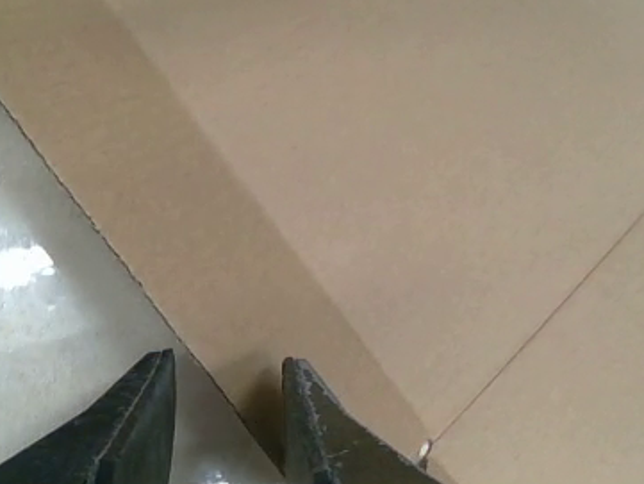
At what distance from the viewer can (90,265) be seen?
16.6cm

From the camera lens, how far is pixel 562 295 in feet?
0.72

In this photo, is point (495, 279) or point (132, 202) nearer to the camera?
point (132, 202)

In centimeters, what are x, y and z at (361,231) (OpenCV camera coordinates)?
(1.1, -0.3, 19.5)

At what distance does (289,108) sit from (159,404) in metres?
0.10

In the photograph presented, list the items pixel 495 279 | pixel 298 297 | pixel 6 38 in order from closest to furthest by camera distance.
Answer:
pixel 6 38
pixel 298 297
pixel 495 279

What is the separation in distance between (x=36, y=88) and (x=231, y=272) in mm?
64

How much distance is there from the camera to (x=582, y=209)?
23.1 cm

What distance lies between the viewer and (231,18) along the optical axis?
192mm

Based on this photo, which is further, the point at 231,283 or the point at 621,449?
the point at 621,449

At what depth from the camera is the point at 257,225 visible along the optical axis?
7.14 inches

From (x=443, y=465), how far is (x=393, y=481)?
0.11 meters

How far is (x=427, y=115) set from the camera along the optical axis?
213mm

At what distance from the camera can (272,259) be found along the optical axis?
0.18 m

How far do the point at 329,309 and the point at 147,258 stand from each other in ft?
0.17

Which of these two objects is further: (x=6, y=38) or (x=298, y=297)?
(x=298, y=297)

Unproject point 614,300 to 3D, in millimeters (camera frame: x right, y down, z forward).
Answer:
(92, 19, 227)

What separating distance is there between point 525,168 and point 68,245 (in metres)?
0.14

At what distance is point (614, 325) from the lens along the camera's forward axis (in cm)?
22.4

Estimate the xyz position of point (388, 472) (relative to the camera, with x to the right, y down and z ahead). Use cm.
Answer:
(0.8, 2.9, 8.7)

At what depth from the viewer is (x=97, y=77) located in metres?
0.17

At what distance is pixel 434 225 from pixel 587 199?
0.200 ft

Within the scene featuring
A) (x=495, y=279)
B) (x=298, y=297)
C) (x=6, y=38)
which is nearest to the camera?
(x=6, y=38)
